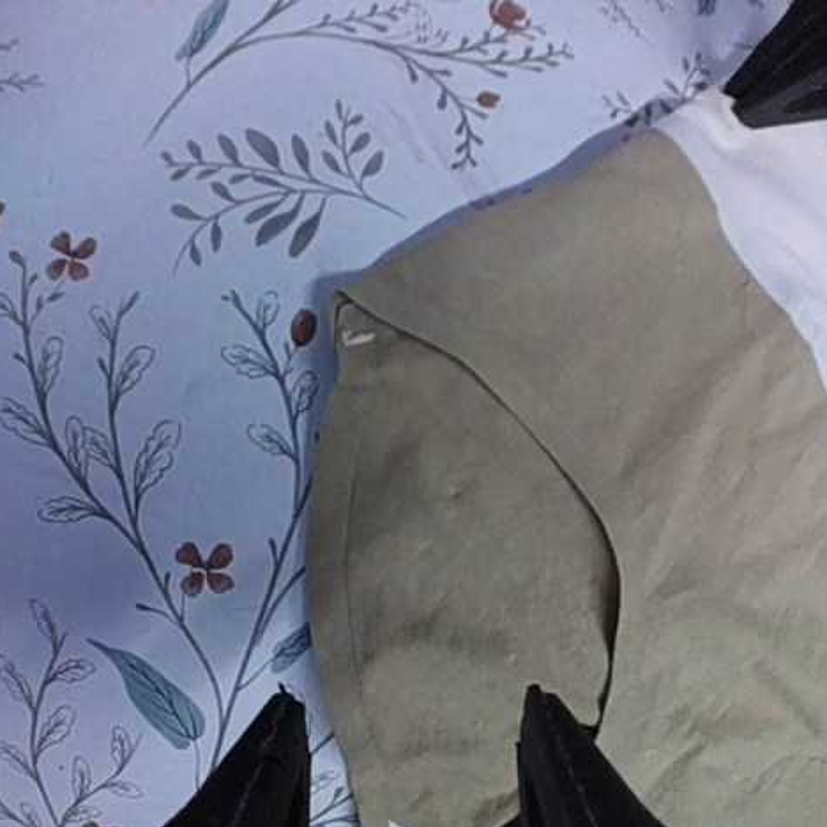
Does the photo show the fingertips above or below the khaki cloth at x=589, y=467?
Below.
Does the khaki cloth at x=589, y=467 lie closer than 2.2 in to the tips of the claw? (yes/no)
No.
